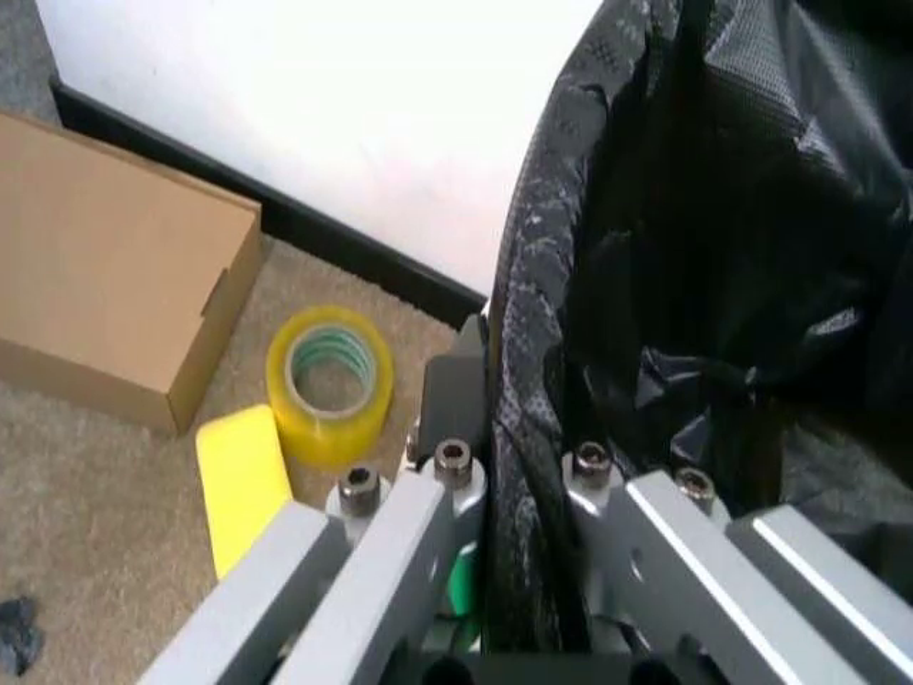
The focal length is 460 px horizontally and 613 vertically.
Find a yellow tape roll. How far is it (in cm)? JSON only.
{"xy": [321, 438], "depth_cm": 42.5}
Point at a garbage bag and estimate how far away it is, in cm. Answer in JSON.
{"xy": [711, 327], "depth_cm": 17.7}
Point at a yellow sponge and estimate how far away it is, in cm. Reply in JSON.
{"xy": [238, 455], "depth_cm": 39.9}
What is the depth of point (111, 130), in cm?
53.2
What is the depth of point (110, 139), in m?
0.538
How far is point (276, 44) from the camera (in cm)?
42.5
